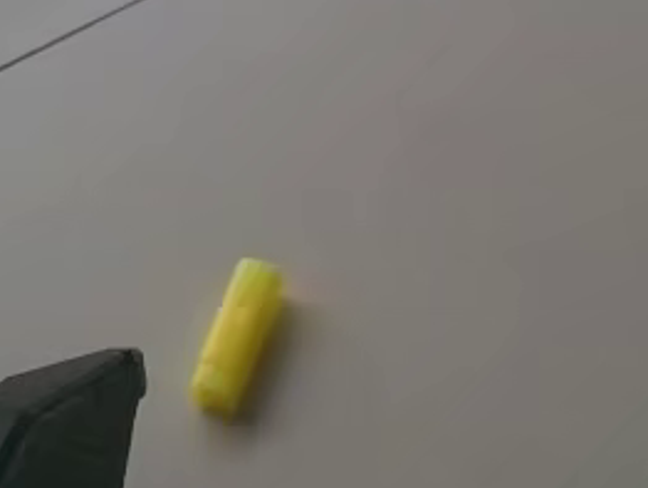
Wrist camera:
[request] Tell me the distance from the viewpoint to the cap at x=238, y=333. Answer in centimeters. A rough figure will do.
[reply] 20 cm
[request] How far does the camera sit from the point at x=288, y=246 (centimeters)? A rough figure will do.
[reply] 23 cm
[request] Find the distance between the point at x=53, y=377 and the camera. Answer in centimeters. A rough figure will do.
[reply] 9 cm
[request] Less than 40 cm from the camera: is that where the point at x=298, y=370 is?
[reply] yes
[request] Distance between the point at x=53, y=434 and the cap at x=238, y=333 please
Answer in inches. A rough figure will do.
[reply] 5 in
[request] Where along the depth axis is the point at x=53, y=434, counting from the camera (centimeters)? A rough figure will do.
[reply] 8 cm
